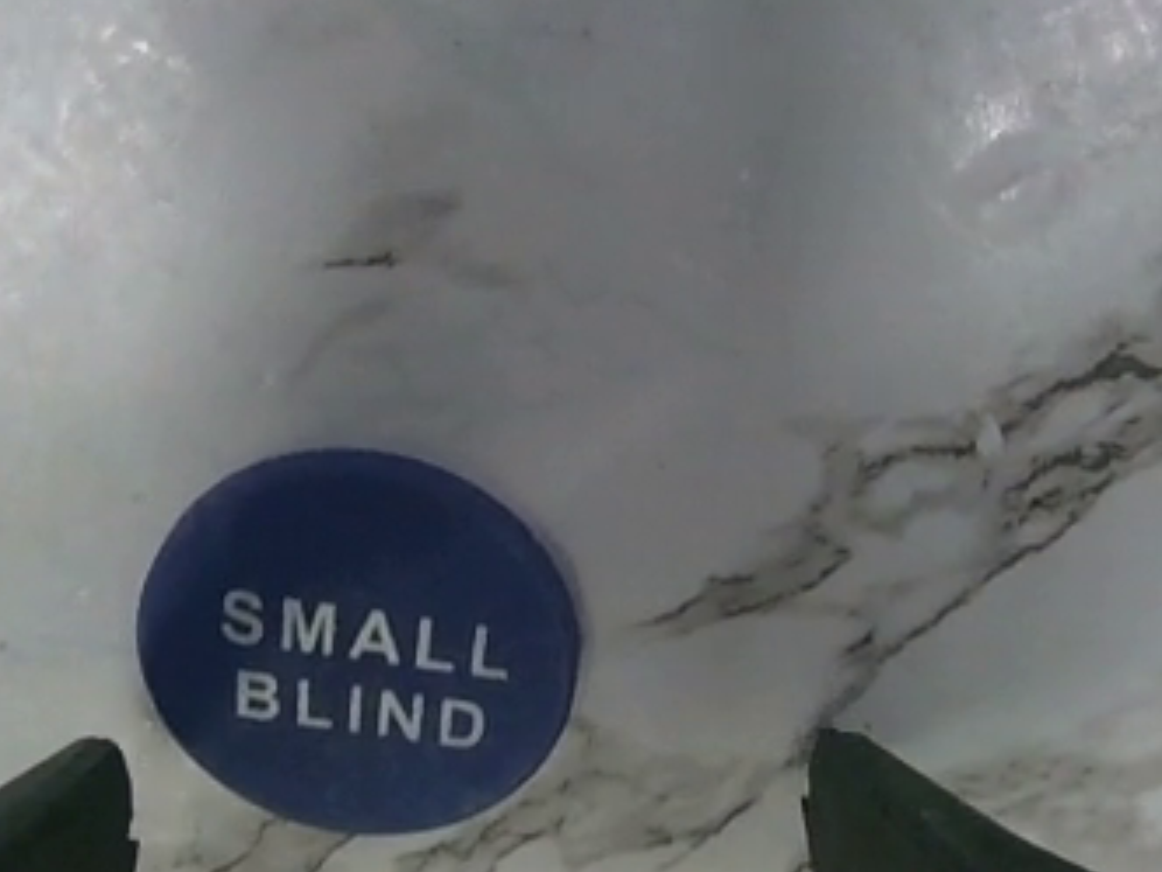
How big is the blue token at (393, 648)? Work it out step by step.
True size ~ 4.8 cm
Endpoints: (141, 598), (577, 685)
Size in pixels = sqrt((577 - 141)**2 + (685 - 598)**2) = 445 px
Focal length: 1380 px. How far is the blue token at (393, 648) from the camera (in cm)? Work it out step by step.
Depth = focal length * true size / size in pixels = 1380 * 4.8 / 445 = 14.9 cm
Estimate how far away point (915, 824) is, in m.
0.111
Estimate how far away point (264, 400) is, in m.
0.137
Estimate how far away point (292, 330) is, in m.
0.133
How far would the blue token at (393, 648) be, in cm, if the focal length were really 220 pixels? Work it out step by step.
Depth = focal length * true size / size in pixels = 220 * 4.8 / 445 = 2.4 cm
